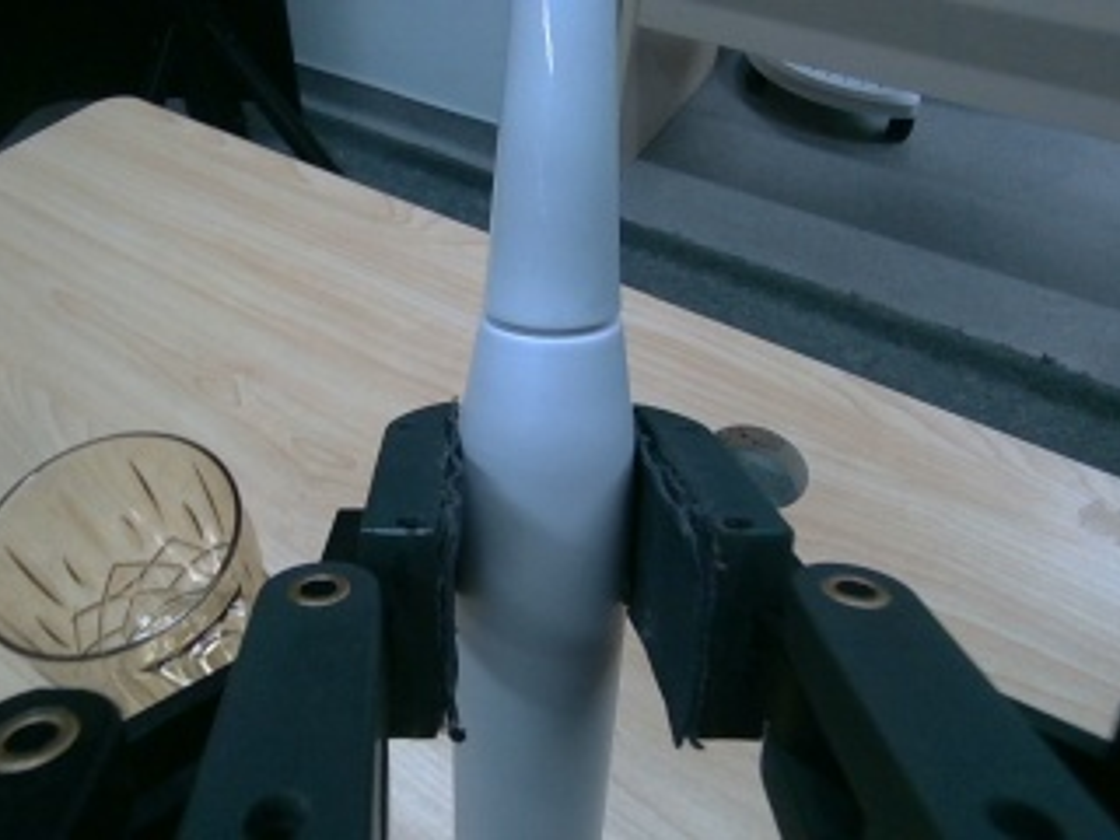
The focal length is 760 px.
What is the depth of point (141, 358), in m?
0.41
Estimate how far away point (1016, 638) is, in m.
0.30
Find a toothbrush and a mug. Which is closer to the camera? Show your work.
Toothbrush: at (547, 421), depth ≈ 8.5 cm
Mug: at (117, 561), depth ≈ 26.1 cm
Depths: 8.5 < 26.1
Closer: toothbrush
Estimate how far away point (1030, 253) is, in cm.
136.0
